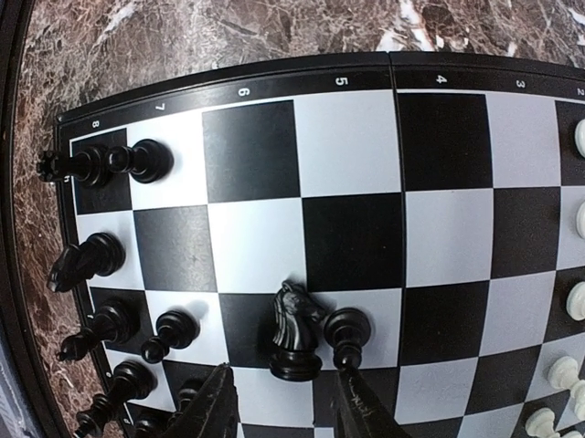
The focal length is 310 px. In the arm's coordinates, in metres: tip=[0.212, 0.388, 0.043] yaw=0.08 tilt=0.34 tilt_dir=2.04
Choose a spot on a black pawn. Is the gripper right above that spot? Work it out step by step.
Black pawn: at (177, 328)
Going straight down, the gripper lands at: (285, 378)
Gap right in the picture ≈ -0.040 m
Gap up in the picture ≈ 0.011 m
Picture right, in the arm's axes = (cos(yaw), sin(yaw)) = (cos(0.08), sin(0.08)) = (0.997, 0.080)
Picture up, in the arm's axes = (-sin(yaw), cos(yaw)) = (-0.080, 0.997)
Move = gap right · picture right + gap up · picture up = -0.040 · (0.997, 0.080) + 0.011 · (-0.080, 0.997) = (-0.041, 0.008) m
New position = tip + move = (0.212, 0.388) + (-0.041, 0.008) = (0.171, 0.396) m
Length of the move = √((-0.041)² + 0.008²) = 0.042 m
Lined up (within 0.02 m)? 0.042 ≥ 0.02, so no
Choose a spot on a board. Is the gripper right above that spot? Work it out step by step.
Board: at (409, 184)
Going straight down, the gripper lands at: (285, 378)
Gap right in the picture ≈ 0.038 m
Gap up in the picture ≈ 0.062 m
Picture right, in the arm's axes = (cos(yaw), sin(yaw)) = (cos(0.08), sin(0.08)) = (0.997, 0.080)
Picture up, in the arm's axes = (-sin(yaw), cos(yaw)) = (-0.080, 0.997)
Move = gap right · picture right + gap up · picture up = 0.038 · (0.997, 0.080) + 0.062 · (-0.080, 0.997) = (0.033, 0.065) m
New position = tip + move = (0.212, 0.388) + (0.033, 0.065) = (0.245, 0.453) m
Length of the move = √(0.033² + 0.065²) = 0.073 m
Lined up (within 0.02 m)? 0.073 ≥ 0.02, so no
